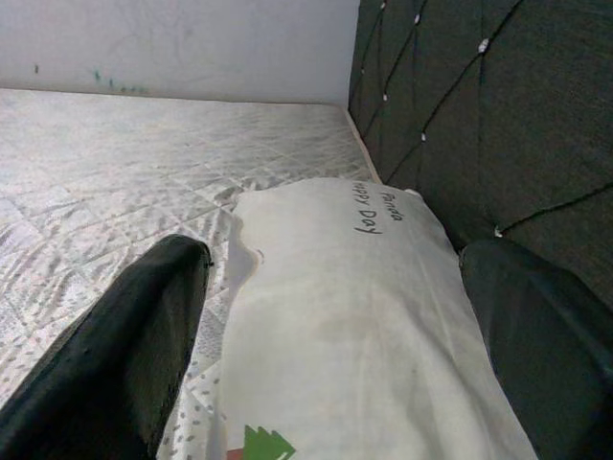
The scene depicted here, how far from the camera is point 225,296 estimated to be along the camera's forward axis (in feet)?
1.990

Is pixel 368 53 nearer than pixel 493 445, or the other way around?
pixel 493 445

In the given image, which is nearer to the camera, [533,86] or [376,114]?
[533,86]

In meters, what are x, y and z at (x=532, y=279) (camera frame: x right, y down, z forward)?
(0.044, 0.010, 0.076)

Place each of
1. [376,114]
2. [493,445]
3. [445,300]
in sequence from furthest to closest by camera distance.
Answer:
[376,114] > [445,300] > [493,445]

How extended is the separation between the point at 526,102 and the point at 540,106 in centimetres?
2.5

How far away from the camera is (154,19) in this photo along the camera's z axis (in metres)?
1.206

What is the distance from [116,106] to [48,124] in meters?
0.206

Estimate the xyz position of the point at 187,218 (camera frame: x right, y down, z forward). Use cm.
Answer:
(-23.2, -1.4, 76.1)

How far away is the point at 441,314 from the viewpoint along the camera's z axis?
1.196ft

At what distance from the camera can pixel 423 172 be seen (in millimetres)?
677

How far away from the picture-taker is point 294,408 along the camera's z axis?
1.027ft

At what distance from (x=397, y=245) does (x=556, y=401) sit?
383 mm

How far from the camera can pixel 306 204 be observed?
1.788ft

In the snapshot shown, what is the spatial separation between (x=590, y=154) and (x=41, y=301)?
0.695m

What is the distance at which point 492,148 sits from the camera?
18.68 inches

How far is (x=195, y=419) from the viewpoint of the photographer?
17.72 inches

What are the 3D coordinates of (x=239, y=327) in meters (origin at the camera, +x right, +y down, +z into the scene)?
(-0.068, 0.104, 0.401)

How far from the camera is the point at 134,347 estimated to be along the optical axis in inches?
2.42

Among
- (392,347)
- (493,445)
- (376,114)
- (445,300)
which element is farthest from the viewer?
(376,114)

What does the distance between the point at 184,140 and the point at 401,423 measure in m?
0.936

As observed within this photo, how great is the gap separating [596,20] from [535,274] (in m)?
0.373

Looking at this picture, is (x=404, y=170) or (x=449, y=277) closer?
(x=449, y=277)
